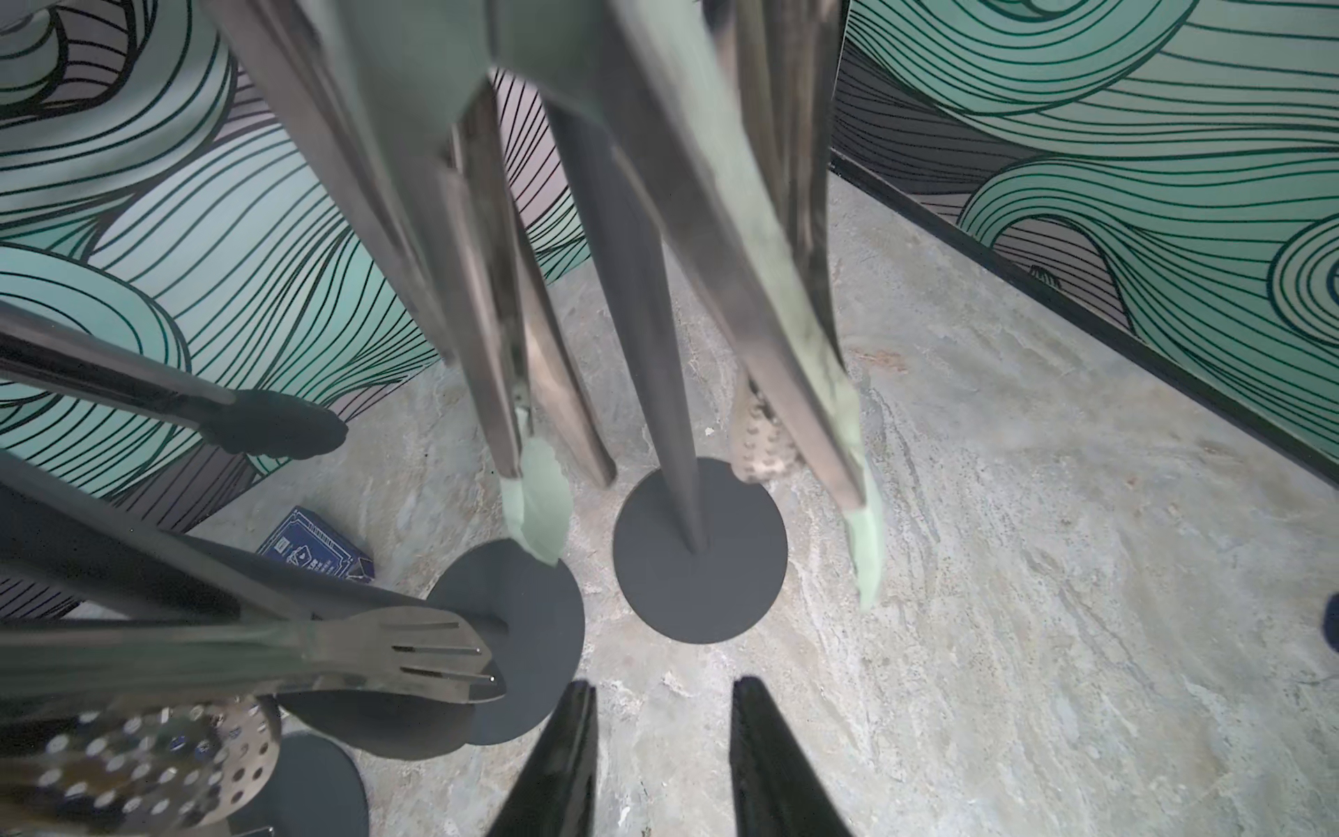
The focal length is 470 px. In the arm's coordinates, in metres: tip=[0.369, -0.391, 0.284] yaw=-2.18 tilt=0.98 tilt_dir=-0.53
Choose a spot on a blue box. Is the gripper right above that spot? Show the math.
Blue box: at (304, 542)
Spot straight below the gripper: (709, 699)
Offset right in the image: about -0.345 m
Offset up in the image: about 0.113 m
Image right, in the arm's axes = (cos(yaw), sin(yaw)) = (cos(-2.18), sin(-2.18)) = (-0.572, -0.820)
Image up, in the arm's axes = (-sin(yaw), cos(yaw)) = (0.820, -0.572)
Move = offset right * image right + offset up * image up = -0.345 * (-0.572, -0.820) + 0.113 * (0.820, -0.572) = (0.290, 0.218) m
Goal = tip + move = (0.369, -0.391) + (0.290, 0.218) = (0.659, -0.173) m
Length of the move = sqrt(0.290^2 + 0.218^2) = 0.363 m
Lined up (within 0.02 m)? 0.363 >= 0.02, so no
